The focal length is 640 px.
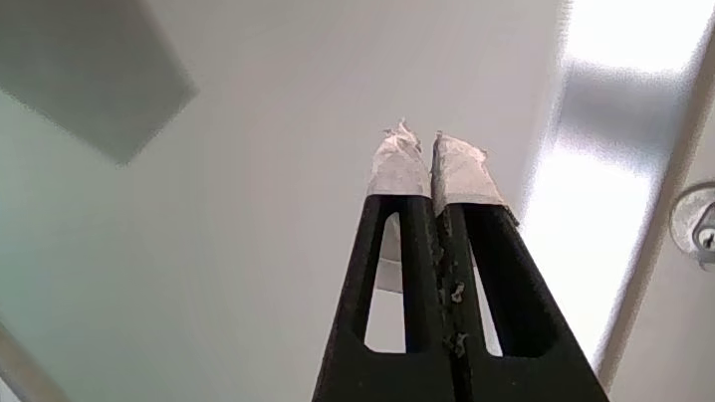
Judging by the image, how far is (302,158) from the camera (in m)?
0.30

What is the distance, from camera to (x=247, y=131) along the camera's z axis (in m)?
0.32

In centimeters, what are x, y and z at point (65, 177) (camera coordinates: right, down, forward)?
(-19.0, -1.5, 42.9)

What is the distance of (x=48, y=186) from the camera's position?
44.8 centimetres

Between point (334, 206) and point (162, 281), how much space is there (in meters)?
0.15

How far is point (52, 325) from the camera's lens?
1.691ft

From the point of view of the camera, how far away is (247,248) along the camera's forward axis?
34.5 centimetres

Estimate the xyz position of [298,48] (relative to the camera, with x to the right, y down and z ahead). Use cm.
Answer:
(-2.5, -6.6, 28.2)

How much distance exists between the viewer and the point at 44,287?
50.1cm

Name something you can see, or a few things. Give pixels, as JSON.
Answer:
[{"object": "swung-out glass door", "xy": [251, 20]}]

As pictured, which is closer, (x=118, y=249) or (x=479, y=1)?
(x=479, y=1)

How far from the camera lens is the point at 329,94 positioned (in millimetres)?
281

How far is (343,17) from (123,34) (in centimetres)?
14.3

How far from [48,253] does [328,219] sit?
275mm

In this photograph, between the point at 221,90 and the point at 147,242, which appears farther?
the point at 147,242

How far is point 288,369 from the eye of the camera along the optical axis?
14.21 inches

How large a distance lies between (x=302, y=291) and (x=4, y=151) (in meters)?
0.27

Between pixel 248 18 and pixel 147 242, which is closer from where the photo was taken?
pixel 248 18
